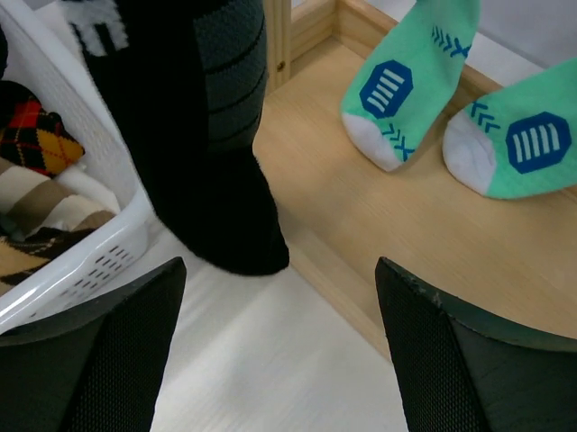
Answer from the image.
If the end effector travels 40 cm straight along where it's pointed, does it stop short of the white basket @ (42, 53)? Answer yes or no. No.
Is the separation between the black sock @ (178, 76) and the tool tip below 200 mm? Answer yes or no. Yes.
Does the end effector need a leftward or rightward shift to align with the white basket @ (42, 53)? Left.
